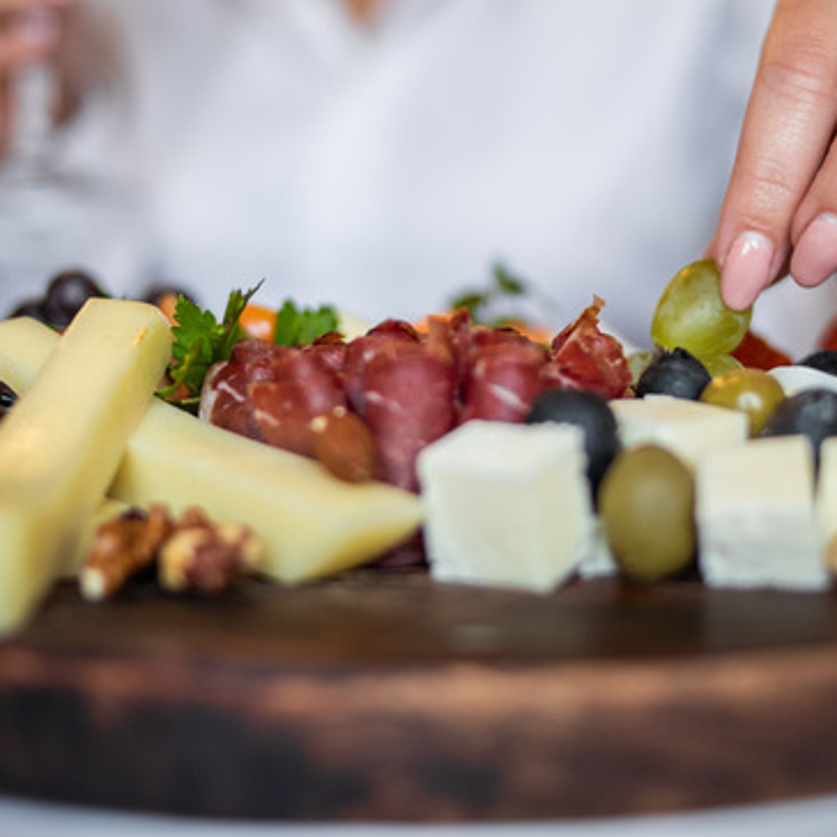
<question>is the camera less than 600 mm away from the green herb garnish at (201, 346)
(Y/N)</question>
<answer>Y</answer>
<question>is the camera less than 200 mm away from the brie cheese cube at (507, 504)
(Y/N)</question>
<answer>N</answer>
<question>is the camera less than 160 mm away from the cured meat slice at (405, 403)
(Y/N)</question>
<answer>N</answer>
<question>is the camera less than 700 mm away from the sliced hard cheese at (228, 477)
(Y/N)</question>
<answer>Y</answer>
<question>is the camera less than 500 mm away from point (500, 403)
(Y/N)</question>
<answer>Y</answer>
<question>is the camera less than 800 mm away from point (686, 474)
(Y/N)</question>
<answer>Y</answer>
